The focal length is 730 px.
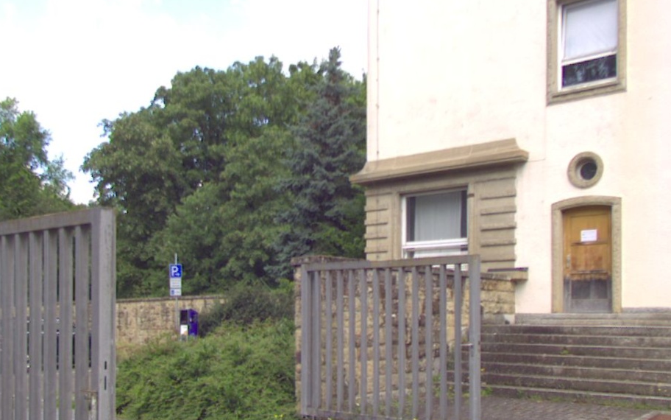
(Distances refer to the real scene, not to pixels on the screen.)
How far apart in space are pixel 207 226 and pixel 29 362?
36.4m

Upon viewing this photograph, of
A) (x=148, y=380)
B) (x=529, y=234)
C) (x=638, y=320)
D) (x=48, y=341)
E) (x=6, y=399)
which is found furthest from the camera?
(x=529, y=234)

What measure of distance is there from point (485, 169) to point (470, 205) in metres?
0.82

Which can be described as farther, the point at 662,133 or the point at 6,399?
the point at 662,133

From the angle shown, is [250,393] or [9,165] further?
[9,165]

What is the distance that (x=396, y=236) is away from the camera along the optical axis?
17.8 meters

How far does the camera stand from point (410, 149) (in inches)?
704

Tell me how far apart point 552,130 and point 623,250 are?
2.83 m

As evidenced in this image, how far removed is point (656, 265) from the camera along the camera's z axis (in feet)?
47.1

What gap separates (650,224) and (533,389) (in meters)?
4.56

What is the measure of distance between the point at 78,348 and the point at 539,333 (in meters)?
10.5

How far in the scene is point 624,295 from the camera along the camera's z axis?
14.6m

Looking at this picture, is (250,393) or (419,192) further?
(419,192)

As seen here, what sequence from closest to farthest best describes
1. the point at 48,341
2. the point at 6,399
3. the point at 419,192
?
1. the point at 48,341
2. the point at 6,399
3. the point at 419,192

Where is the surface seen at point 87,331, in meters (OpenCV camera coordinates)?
(-1.67, 0.79, 4.76)

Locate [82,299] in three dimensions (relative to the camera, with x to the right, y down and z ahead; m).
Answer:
(-1.70, 0.57, 4.75)

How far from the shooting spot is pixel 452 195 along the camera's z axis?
1774 centimetres

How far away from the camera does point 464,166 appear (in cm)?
1667

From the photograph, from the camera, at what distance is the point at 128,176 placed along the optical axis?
179ft

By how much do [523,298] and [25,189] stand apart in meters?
60.8

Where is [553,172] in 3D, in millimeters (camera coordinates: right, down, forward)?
(4414, -705, 15744)

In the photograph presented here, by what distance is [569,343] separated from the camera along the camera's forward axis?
13.0m

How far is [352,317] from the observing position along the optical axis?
1107cm
